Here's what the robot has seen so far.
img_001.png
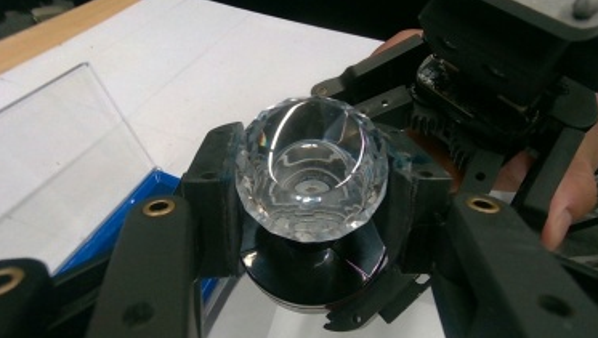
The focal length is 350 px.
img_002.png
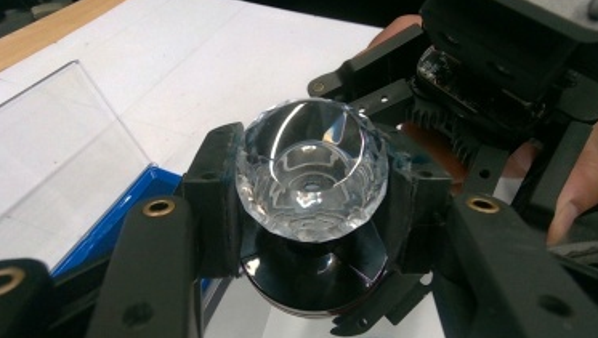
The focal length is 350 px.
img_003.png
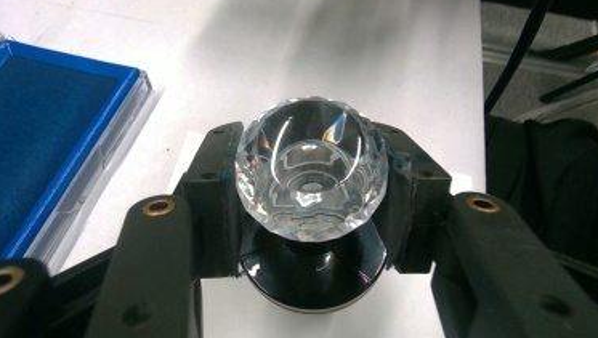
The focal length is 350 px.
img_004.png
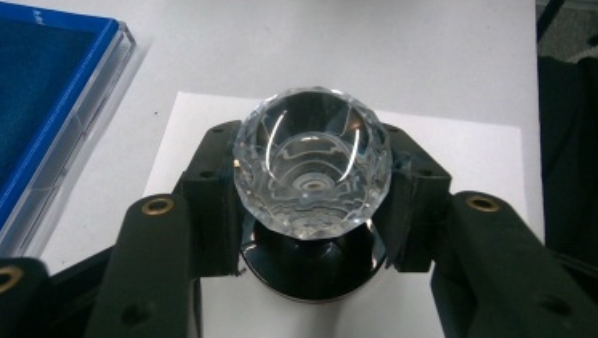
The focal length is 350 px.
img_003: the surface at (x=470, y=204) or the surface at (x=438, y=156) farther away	The surface at (x=438, y=156).
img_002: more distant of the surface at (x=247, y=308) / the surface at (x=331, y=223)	The surface at (x=247, y=308).
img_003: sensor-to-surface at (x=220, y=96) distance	7.7 inches.
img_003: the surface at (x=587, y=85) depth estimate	48.5 inches.
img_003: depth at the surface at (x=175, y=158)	6.9 inches.
